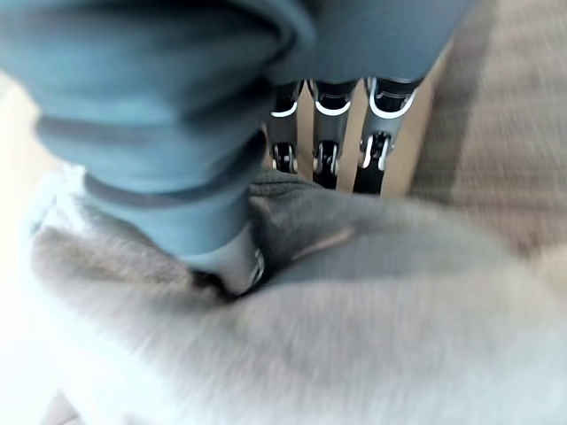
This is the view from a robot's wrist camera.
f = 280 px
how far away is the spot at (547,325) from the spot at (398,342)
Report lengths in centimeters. 4.3 centimeters
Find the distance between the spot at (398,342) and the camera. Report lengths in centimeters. 7.6 centimeters
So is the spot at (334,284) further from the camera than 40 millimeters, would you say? yes
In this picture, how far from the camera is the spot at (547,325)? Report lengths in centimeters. 7.8 centimeters
